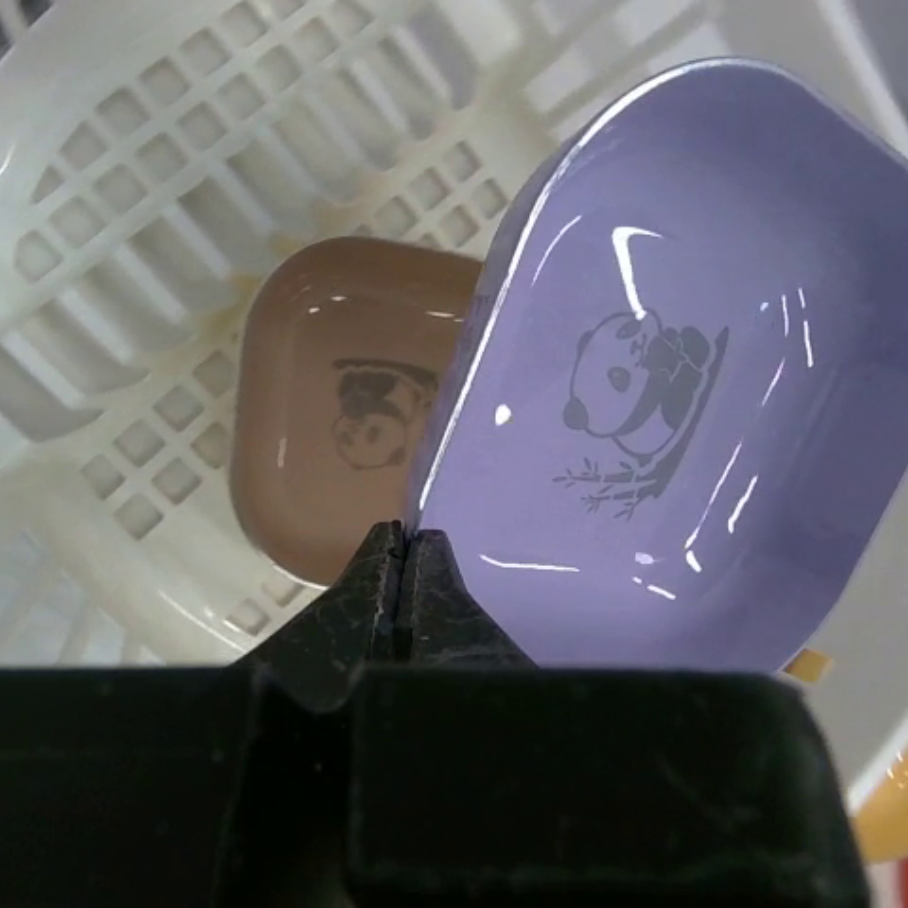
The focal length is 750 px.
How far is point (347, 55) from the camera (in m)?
0.322
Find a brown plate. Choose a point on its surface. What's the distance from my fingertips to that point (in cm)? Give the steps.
Where the fingertips would meet: pixel (413, 545), depth ~ 14.9 cm
Brown plate: pixel (354, 326), depth ~ 31.7 cm
Forward = object depth - fingertip depth = 31.7 - 14.9 = 16.8 cm
Right of the fingertips ~ -3.1 cm
Down from the fingertips ~ -7.4 cm
Straight-line distance = sqrt(forward**2 + right**2 + down**2) = sqrt(16.8**2 + (-3.1)**2 + (-7.4)**2) = 18.6 cm
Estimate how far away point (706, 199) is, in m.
0.184
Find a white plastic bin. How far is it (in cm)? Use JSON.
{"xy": [57, 265], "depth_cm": 29.3}
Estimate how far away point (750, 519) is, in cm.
22.2
